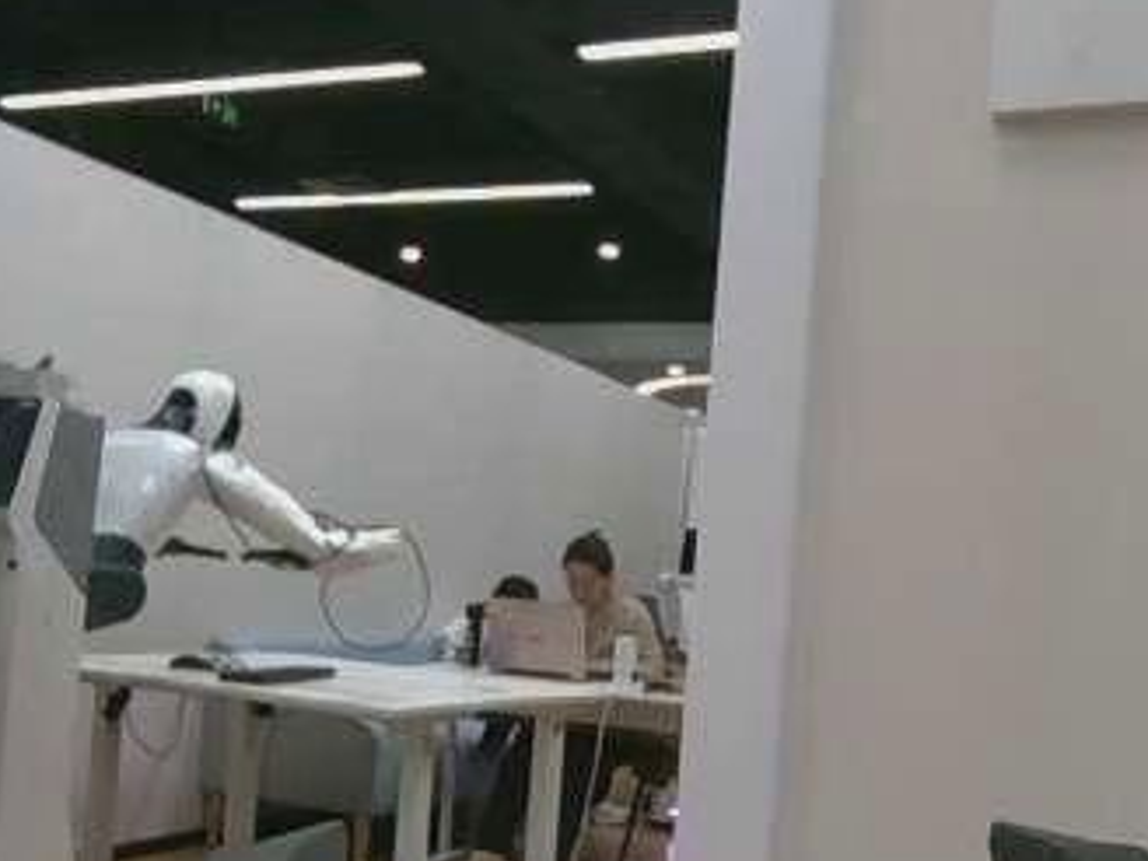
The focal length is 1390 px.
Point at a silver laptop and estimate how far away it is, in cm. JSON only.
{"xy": [537, 638], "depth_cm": 420.7}
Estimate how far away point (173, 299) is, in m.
4.160
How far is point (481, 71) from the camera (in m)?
6.037
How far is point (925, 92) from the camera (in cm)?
69.6
